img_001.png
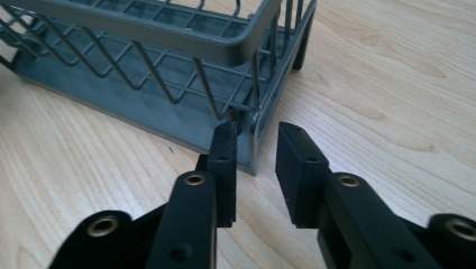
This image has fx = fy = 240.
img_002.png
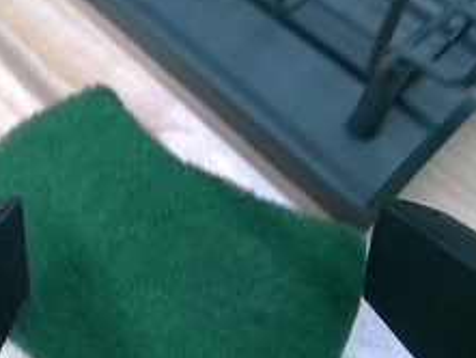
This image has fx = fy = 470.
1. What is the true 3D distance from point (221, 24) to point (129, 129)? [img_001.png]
0.108 m.
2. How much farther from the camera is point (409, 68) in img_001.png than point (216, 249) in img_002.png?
0.079 m.
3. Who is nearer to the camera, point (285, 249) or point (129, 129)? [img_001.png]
Point (285, 249).
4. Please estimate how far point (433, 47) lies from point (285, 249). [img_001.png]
0.191 m.
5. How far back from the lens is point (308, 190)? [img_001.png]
0.079 m.
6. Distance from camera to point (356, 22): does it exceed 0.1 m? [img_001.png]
Yep.
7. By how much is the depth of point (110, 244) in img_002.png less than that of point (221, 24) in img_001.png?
0.090 m.
